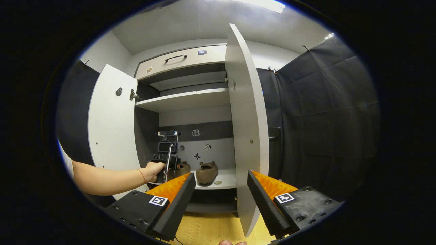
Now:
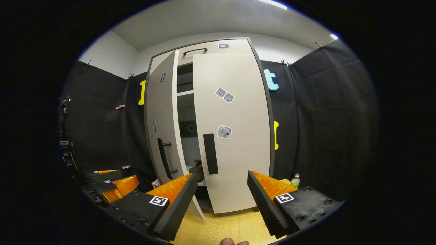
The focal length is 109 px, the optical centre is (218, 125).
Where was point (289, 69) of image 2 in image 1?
[275, 75]
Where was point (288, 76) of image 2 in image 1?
[274, 82]
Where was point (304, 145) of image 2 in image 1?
[289, 150]
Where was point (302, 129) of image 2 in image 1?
[288, 135]
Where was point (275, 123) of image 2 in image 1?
hidden
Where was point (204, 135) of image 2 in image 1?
moved
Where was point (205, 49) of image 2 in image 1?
[185, 56]
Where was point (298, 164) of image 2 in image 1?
[284, 170]
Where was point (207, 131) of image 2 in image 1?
moved
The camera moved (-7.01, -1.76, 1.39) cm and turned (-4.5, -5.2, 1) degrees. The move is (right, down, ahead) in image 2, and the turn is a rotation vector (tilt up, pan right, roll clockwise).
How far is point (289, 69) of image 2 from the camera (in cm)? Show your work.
In image 1: (275, 75)
Lens distortion: too large to triangulate
Depth ≈ 96.4 cm
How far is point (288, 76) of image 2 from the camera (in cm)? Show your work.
In image 1: (274, 82)
Lens distortion: too large to triangulate
Depth ≈ 96.6 cm
